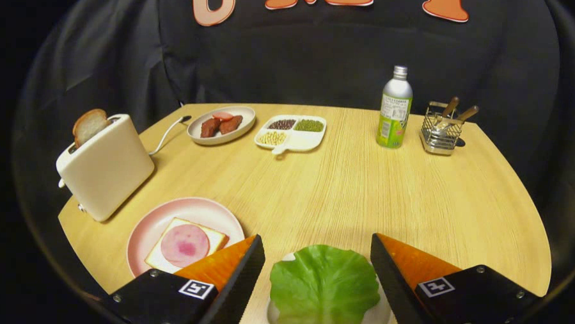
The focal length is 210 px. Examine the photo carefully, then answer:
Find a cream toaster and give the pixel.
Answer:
(107,171)

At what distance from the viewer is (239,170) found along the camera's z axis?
0.409m

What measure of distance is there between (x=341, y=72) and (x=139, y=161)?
639mm

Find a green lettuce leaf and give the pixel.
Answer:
(322, 293)

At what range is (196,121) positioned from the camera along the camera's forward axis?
585mm

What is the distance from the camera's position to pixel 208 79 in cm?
88.2

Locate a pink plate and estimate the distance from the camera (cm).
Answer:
(156, 232), 27.3 cm

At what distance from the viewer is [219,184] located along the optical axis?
0.383 metres

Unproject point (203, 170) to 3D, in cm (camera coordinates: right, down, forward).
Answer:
(-18.0, 2.1, 42.5)

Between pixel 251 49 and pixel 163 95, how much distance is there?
0.608m

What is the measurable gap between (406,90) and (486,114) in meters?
0.498

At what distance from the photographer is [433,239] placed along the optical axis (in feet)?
0.732

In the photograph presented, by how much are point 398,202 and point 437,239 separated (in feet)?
0.310

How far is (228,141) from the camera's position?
492 mm

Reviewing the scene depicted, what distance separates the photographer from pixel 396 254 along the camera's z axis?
10.2cm

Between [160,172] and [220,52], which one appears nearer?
[160,172]

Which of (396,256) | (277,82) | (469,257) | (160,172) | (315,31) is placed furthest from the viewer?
(277,82)

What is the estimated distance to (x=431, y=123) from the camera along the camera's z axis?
36.6 centimetres

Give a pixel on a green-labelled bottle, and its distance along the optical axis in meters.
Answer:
[394, 109], 0.338 meters

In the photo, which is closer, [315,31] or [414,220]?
[414,220]

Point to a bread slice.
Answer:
(158, 260)

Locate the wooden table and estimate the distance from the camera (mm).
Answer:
[351,191], 325 mm

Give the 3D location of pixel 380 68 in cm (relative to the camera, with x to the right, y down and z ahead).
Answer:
(27.9, -33.2, 54.2)
